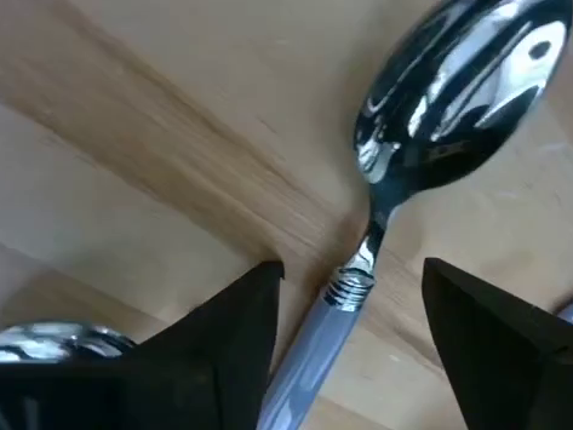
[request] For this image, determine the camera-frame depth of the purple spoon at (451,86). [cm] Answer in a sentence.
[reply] The distance between the lens and the purple spoon at (451,86) is 7.3 centimetres.
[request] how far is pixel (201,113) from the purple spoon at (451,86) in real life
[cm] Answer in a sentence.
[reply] The distance of the purple spoon at (451,86) from pixel (201,113) is about 5.1 centimetres.
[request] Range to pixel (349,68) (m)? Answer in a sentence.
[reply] In camera coordinates, pixel (349,68) has a depth of 0.080 metres.
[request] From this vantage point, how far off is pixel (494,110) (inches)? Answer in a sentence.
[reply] Along the camera's viewing axis, pixel (494,110) is 2.9 inches out.
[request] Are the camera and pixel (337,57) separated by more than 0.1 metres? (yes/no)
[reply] No.
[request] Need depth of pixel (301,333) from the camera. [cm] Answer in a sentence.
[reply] Looking through the camera, pixel (301,333) is about 11.5 centimetres away.
